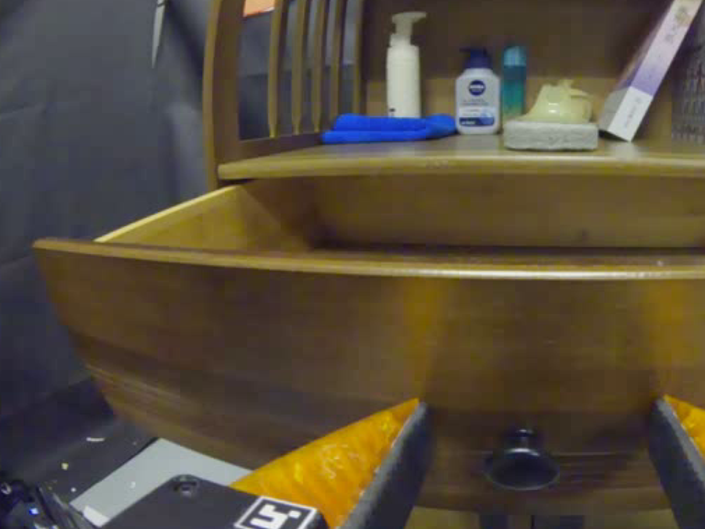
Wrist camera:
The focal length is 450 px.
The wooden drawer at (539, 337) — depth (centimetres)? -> Maybe 12.8 centimeters.
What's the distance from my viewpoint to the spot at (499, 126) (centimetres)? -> 56.2 centimeters.
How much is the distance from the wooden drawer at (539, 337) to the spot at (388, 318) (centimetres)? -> About 4.8 centimeters.
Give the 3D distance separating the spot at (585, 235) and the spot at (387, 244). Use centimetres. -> Straight line: 20.4 centimeters.
